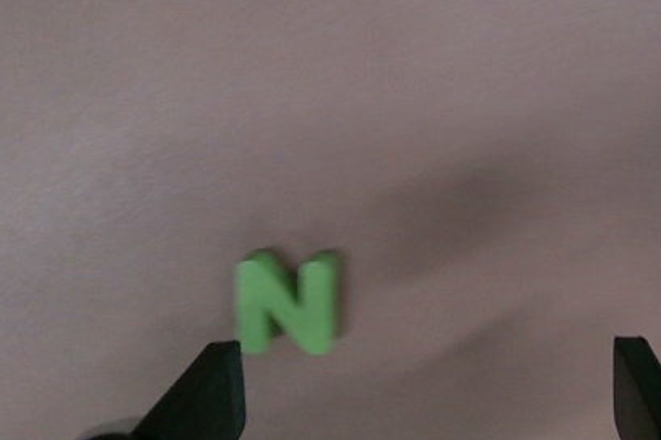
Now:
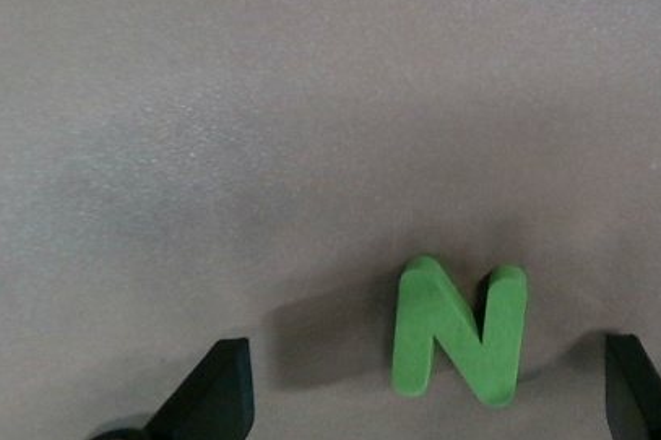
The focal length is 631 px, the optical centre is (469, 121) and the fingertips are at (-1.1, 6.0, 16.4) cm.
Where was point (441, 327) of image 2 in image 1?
[269, 302]
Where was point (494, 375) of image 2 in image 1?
[315, 332]
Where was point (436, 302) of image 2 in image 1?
[263, 284]
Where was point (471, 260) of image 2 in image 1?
[293, 251]
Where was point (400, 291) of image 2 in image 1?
[236, 279]
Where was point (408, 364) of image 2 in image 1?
[248, 330]
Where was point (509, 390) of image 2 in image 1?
[326, 342]
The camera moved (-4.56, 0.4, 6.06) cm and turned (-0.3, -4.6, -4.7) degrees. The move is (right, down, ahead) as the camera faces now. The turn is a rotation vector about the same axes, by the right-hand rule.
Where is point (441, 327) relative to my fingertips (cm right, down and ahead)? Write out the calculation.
Match in image 1: (269, 302)
Lens distortion: small
Corrected for the turn = (269, 302) rotated by (0.3, 4.6, 4.7) degrees = (310, 280)
Disparity in x = 310 - 441 = -131 px
Pixels from centre = 310 - 469 = -159 px
Depth = (focal length * move right - pixels from centre * move ahead) / disparity = (631 * (-4.56) - (-159) * 6.06) / (-131) = (-2877.36 - (-963.54)) / (-131) = -1913.82 / (-131) = 14.6 cm
Right of the camera = (x - centre x) * depth / focal length = (441 - 469) * 14.6 / 631 = -0.6 cm
Down from the camera = (y - centre y) * depth / focal length = (327 - 121) * 14.6 / 631 = 4.8 cm
Offset = (right, down, depth) - fingertips = (-0.6, 4.8, 14.6) - (-1.1, 6.0, 16.4) = (0.5, -1.2, -1.8) cm
Is that point where the fingertips would close? maybe
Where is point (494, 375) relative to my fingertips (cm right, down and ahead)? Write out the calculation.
Match in image 1: (315, 332)
Lens distortion: small
Corrected for the turn = (315, 332) rotated by (0.3, 4.6, 4.7) degrees = (352, 314)
Disparity in x = 352 - 494 = -142 px
Pixels from centre = 352 - 469 = -117 px
Depth = (focal length * move right - pixels from centre * move ahead) / disparity = (631 * (-4.56) - (-117) * 6.06) / (-142) = (-2877.36 - (-709.02)) / (-142) = -2168.34 / (-142) = 15.3 cm
Right of the camera = (x - centre x) * depth / focal length = (494 - 469) * 15.3 / 631 = 0.6 cm
Down from the camera = (y - centre y) * depth / focal length = (375 - 121) * 15.3 / 631 = 6.2 cm
Offset = (right, down, depth) - fingertips = (0.6, 6.2, 15.3) - (-1.1, 6.0, 16.4) = (1.7, 0.2, -1.1) cm
Is that point where the fingertips would close? yes
